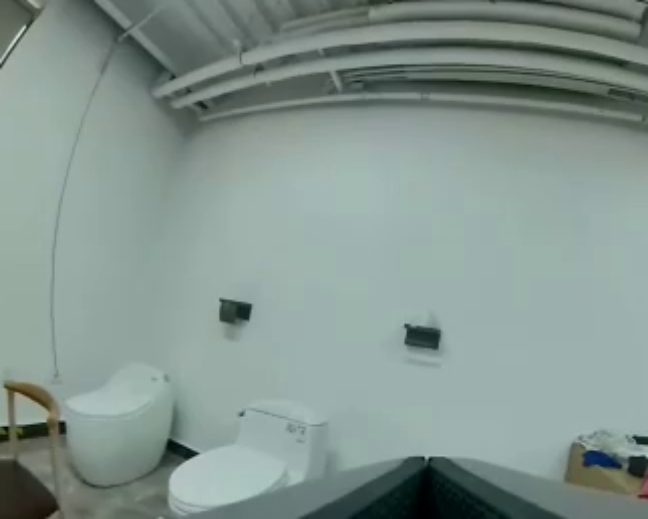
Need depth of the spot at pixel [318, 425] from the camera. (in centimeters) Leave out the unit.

121.2

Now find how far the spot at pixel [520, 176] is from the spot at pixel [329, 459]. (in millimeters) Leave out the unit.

1829

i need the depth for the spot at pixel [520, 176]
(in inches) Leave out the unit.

54.0

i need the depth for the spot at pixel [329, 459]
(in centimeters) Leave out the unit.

140.1

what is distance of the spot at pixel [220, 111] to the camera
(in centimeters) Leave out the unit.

246.9

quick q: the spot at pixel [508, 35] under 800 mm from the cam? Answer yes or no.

No.

